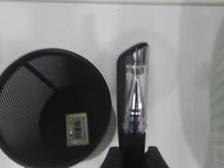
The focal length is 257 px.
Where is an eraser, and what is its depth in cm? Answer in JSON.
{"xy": [77, 130], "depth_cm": 26.2}
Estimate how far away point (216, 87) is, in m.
0.23
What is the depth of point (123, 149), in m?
0.11
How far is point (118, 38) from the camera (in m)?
0.29
